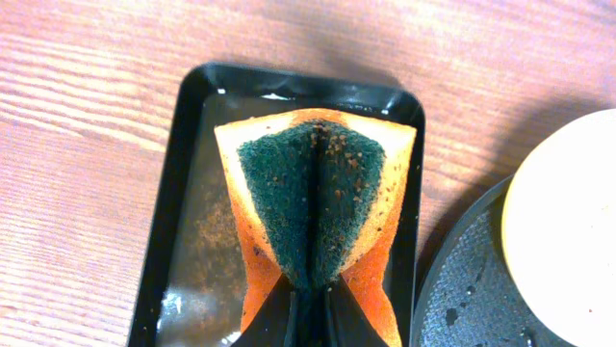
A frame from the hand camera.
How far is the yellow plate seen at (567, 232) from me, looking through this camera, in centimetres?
25.4 cm.
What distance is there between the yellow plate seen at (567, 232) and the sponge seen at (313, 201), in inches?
10.7 in.
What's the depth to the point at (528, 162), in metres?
0.243 m.
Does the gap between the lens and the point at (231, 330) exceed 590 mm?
No.
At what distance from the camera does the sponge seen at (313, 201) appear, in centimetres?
8.6 cm.
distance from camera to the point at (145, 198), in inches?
10.1 in.
